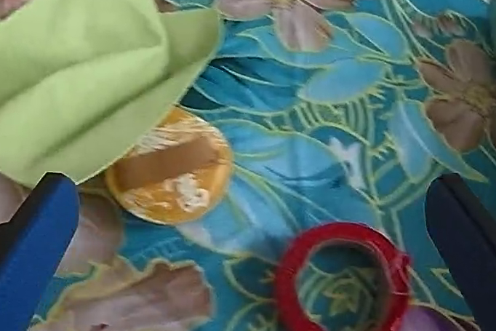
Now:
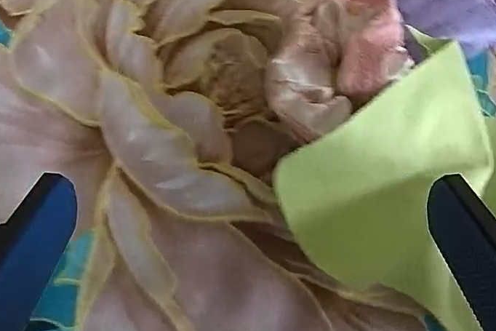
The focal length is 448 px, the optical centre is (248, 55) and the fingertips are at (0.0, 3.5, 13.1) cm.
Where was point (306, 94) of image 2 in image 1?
out of view
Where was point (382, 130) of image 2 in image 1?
[24, 36]
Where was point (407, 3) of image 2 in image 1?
out of view
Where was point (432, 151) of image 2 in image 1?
[90, 46]
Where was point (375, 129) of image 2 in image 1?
[17, 37]
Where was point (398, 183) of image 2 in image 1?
[53, 78]
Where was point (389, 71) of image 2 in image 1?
out of view
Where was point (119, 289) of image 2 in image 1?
out of view
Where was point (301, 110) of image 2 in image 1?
out of view
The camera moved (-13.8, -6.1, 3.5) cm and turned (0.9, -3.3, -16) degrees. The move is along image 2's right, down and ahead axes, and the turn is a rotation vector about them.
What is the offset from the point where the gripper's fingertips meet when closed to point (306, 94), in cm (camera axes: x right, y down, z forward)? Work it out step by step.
Match in image 1: out of view, so can't triangulate
Estimated depth ≈ 17.0 cm
Right of the camera = (x - centre x) × depth / focal length = (306 - 248) × 17.0 / 448 = 2.2 cm
Down from the camera = (y - centre y) × depth / focal length = (94 - 55) × 17.0 / 448 = 1.5 cm
Offset = (right, down, depth) - fingertips = (2.2, 1.5, 17.0) - (0.0, 3.5, 13.1) = (2.2, -2.0, 3.9) cm
Between the fingers? no
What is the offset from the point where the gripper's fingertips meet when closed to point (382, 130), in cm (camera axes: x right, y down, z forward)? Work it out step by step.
Match in image 1: (24, 36)
Lens distortion: too large to triangulate
Estimated depth ≈ 16.1 cm
Right of the camera ≈ 5.0 cm
Down from the camera ≈ 2.8 cm
Offset = (right, down, depth) - fingertips = (5.0, 2.8, 16.1) - (0.0, 3.5, 13.1) = (5.0, -0.7, 3.0) cm
Between the fingers? no
